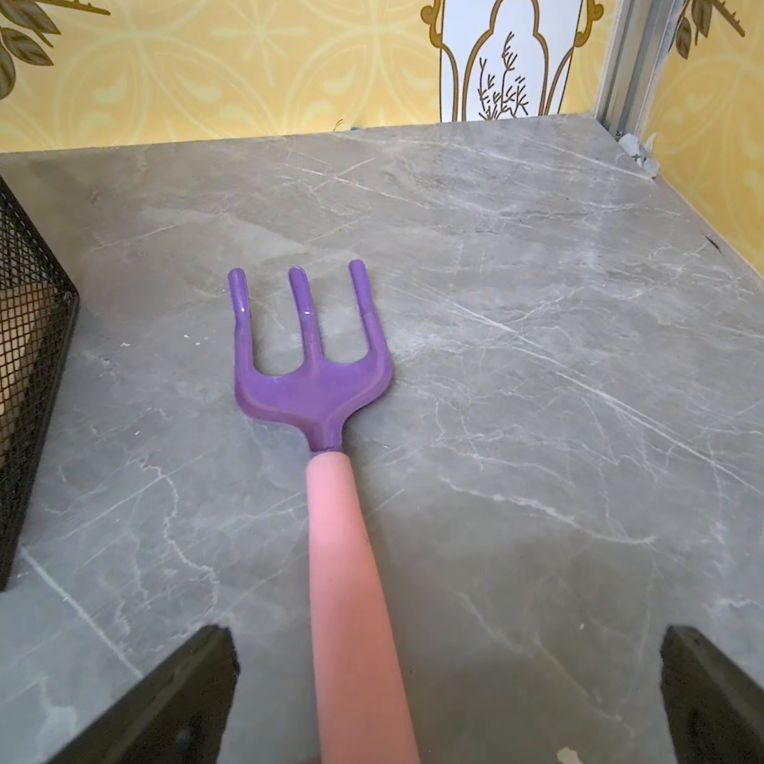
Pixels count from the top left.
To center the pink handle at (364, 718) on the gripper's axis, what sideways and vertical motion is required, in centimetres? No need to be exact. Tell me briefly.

You'd move 2 cm left and 4 cm down.

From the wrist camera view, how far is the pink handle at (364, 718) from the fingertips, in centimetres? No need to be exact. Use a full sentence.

The pink handle at (364, 718) is located 5 cm from the end effector's fingertips.

